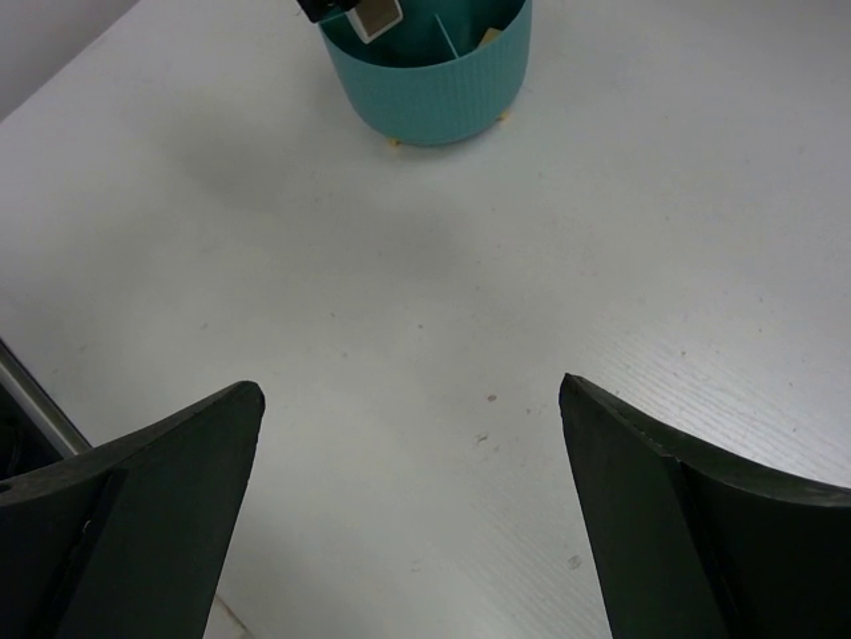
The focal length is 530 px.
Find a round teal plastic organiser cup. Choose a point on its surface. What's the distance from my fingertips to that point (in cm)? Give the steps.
Where the fingertips would meet: pixel (409, 391), depth ≈ 14.9 cm
Round teal plastic organiser cup: pixel (423, 85), depth ≈ 33.3 cm
Forward = object depth - fingertip depth = 33.3 - 14.9 = 18.4 cm
Right of the fingertips ≈ 0.2 cm
Down from the fingertips ≈ -17.0 cm
Total distance = √(forward² + right² + down²) = √(18.4² + 0.2² + (-17.0)²) = 25.1 cm
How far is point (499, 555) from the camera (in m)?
0.310
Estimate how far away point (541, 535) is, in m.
0.311
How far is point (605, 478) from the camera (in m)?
0.112
